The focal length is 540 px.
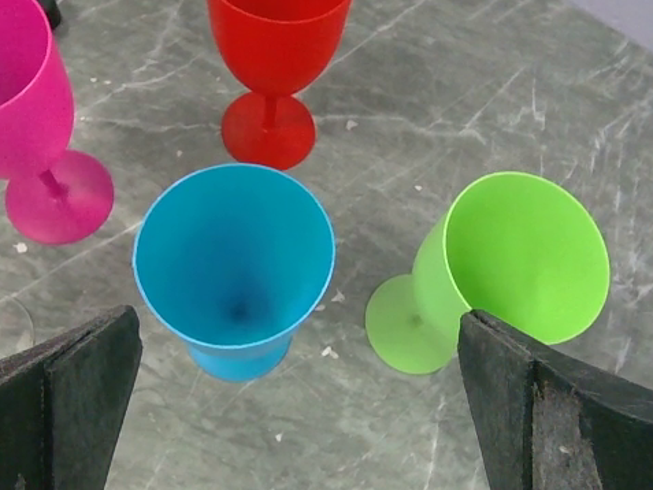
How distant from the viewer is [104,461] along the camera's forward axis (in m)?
0.12

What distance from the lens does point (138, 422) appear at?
1.143 ft

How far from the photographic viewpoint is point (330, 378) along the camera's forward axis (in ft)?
1.24

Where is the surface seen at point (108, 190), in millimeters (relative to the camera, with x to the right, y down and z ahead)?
(-161, -40, 395)

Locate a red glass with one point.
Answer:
(278, 11)

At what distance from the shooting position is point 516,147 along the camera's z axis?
1.537 ft

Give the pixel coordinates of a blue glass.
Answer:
(234, 264)

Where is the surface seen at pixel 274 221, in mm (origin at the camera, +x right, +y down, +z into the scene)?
(-26, -12, 272)

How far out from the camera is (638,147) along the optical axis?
491 mm

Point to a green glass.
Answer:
[515, 264]

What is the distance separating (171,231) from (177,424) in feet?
0.54

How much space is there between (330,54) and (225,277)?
0.475 feet

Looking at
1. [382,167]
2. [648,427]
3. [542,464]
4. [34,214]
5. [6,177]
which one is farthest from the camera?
[382,167]

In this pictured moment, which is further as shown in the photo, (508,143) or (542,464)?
(508,143)

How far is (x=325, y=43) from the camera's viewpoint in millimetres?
297

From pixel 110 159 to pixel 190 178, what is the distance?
202 mm

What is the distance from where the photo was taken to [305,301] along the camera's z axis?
266mm

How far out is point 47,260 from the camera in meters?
0.37

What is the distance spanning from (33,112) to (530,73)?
0.42 metres

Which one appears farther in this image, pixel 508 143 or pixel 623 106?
pixel 623 106
